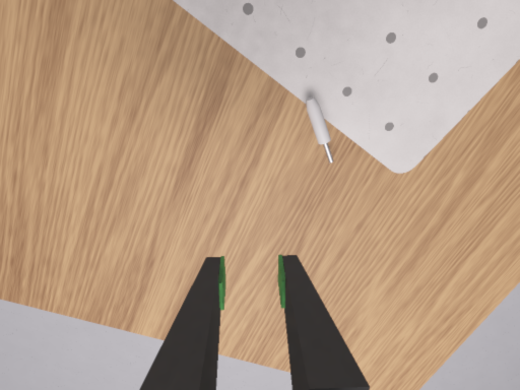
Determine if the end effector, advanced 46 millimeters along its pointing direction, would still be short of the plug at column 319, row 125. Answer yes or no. Yes.
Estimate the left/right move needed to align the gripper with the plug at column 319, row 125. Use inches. Close to 2.0 inches to the right.
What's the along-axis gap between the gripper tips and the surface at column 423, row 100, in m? That'd be 0.117 meters.
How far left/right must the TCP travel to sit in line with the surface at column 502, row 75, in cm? Close to 18.3 centimeters to the right.
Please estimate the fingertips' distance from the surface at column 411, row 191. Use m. About 0.178 meters from the surface at column 411, row 191.
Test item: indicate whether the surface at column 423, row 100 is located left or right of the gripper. I'm going with right.
